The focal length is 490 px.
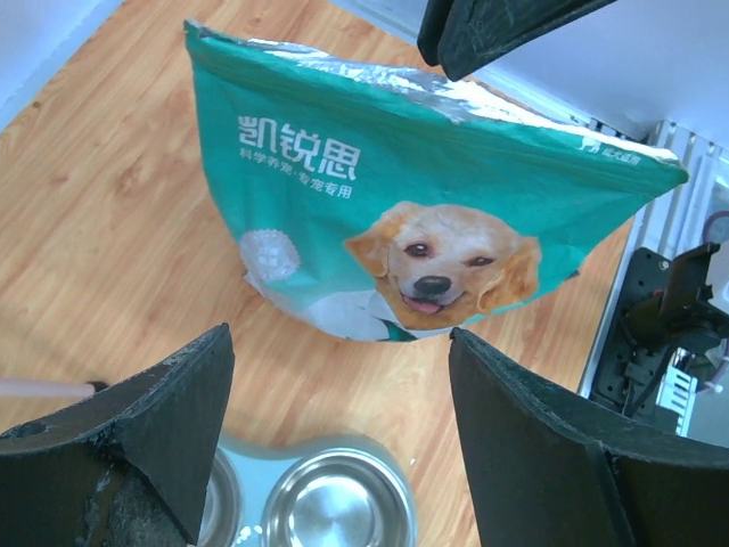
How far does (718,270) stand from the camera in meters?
0.45

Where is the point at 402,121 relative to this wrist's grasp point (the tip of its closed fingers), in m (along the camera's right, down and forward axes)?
(0.023, -0.081, 0.053)

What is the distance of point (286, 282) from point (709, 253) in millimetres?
406

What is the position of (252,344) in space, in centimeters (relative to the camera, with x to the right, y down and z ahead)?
(-11.8, 7.4, 51.0)

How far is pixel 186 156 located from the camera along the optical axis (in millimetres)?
563

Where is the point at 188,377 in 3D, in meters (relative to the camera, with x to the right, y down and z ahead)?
(-0.037, 0.022, 0.103)

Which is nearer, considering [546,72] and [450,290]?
[450,290]

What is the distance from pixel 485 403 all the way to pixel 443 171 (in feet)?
0.44

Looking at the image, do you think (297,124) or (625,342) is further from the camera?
(625,342)

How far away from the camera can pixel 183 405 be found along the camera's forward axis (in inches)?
3.97

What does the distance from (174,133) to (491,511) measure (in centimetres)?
56.7

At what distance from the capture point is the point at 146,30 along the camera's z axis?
0.61 m

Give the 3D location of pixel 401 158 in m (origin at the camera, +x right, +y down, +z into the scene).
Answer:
(0.016, -0.051, 0.221)

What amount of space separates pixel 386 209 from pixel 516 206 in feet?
0.20

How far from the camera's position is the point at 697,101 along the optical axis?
26.28 inches

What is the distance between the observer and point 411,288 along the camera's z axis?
300 millimetres

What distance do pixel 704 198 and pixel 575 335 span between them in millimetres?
289

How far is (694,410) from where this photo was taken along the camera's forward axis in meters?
0.57

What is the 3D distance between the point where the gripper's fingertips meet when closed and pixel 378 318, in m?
0.20

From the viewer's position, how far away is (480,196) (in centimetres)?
23.6

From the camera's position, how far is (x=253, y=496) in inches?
16.46

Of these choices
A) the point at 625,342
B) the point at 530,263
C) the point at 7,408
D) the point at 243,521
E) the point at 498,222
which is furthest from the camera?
the point at 625,342

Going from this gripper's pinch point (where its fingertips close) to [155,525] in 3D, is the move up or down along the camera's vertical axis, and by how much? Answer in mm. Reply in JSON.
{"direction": "down", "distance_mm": 27}

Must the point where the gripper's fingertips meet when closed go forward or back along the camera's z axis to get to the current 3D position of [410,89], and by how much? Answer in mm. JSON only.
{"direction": "forward", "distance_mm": 51}

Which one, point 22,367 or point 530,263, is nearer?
point 530,263

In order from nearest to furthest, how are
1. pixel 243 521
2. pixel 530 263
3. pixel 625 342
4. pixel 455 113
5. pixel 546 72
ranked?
pixel 455 113 → pixel 530 263 → pixel 243 521 → pixel 625 342 → pixel 546 72

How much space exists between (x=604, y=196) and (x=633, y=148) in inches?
0.98
